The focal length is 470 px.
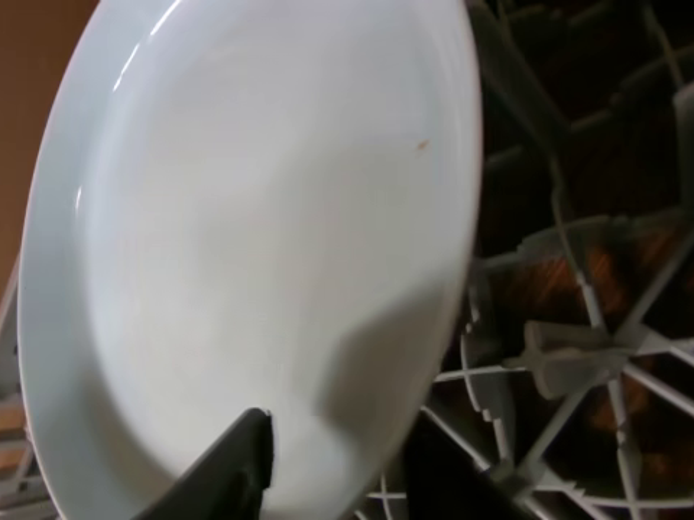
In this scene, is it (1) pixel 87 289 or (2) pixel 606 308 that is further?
(1) pixel 87 289

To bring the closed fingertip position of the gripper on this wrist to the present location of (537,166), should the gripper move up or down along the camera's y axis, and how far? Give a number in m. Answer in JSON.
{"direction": "up", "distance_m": 0.068}

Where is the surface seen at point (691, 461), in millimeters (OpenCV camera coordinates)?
(97, 57, 134)

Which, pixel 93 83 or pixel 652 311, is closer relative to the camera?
pixel 652 311

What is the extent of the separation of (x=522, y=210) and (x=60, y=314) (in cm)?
17.6

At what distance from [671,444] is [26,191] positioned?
327 millimetres

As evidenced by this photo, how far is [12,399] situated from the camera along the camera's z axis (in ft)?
0.823

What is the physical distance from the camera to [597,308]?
0.488 ft

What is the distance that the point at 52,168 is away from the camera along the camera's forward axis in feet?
0.588

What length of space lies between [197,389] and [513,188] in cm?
13.1

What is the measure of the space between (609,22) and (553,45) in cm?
1.8

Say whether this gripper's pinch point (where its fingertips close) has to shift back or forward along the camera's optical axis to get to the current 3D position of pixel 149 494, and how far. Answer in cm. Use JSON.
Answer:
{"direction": "forward", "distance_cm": 4.9}

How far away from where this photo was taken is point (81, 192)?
185 mm

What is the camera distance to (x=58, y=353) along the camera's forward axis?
169 mm

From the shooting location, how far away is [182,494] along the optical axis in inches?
2.33

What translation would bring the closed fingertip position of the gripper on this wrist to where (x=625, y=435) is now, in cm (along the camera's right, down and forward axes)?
(8.3, 1.6, 4.2)

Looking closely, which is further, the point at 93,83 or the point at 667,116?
the point at 93,83

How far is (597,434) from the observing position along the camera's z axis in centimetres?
14.8

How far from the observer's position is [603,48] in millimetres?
160

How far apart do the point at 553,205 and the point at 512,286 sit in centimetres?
3.3

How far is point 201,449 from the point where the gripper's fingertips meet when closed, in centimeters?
6.3

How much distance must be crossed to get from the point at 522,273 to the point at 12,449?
11.83 inches

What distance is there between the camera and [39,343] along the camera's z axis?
0.168m

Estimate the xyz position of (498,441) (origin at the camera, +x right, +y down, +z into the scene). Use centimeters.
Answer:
(5.1, 6.1, 15.9)

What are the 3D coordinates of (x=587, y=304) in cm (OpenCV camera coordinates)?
(7.6, 1.4, 15.0)
